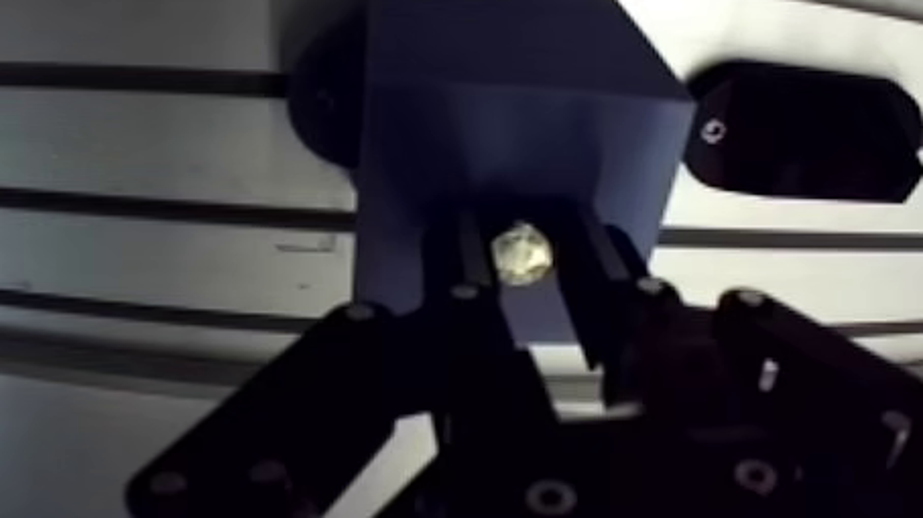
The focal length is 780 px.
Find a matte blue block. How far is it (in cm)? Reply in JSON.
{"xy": [525, 98], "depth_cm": 16.7}
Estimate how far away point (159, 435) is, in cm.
30.8
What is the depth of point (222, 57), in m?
0.23
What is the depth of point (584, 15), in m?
0.21
